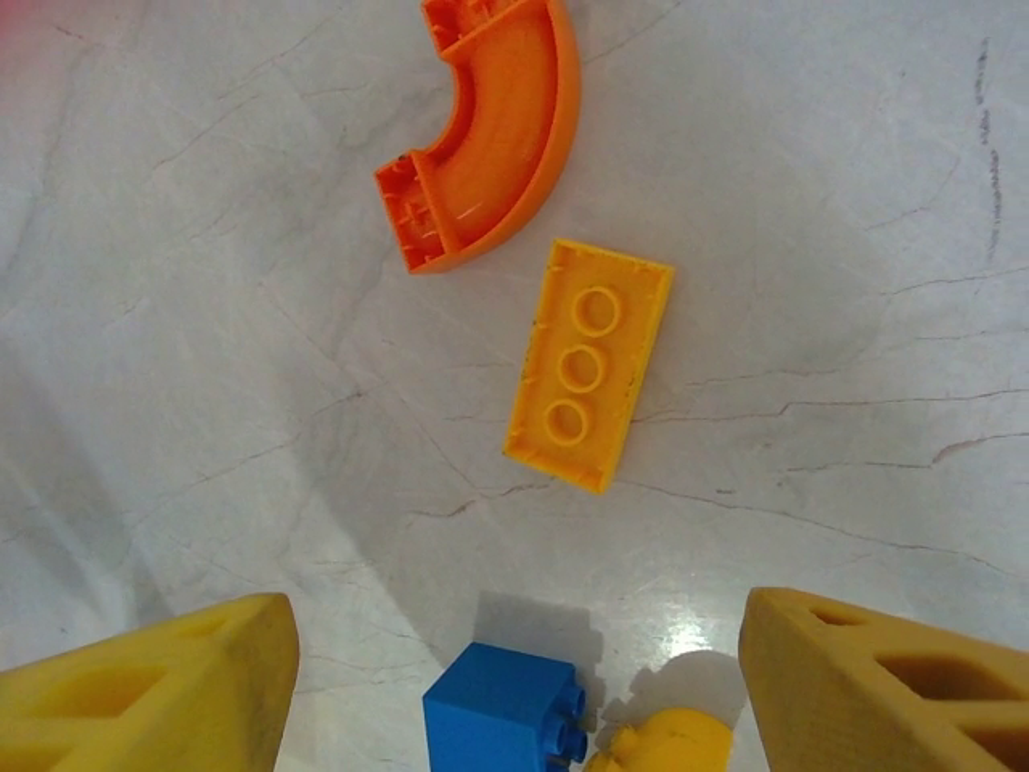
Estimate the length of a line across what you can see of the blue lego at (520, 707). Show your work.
Actual span ≈ 5.0 cm
Endpoints: (423, 707), (584, 707)
Apparent span = 584 - 423 = 161 px
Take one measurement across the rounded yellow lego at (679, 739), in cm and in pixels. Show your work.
Actual span ≈ 3.5 cm
Endpoints: (610, 739), (732, 739)
Apparent span = 732 - 610 = 122 px
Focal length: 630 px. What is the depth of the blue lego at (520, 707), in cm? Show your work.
Depth = focal length · actual span / apparent span = 630 · 5.0 / 161 = 19.6 cm
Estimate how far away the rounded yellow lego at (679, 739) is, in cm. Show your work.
Depth = focal length · actual span / apparent span = 630 · 3.5 / 122 = 18.1 cm
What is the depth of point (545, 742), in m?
0.180
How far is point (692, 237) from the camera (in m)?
0.163
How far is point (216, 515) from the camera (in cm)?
27.1
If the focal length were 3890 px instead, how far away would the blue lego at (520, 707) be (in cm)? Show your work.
Depth = focal length · actual span / apparent span = 3890 · 5.0 / 161 = 120.8 cm
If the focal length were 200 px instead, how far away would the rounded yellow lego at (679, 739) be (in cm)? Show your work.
Depth = focal length · actual span / apparent span = 200 · 3.5 / 122 = 5.7 cm
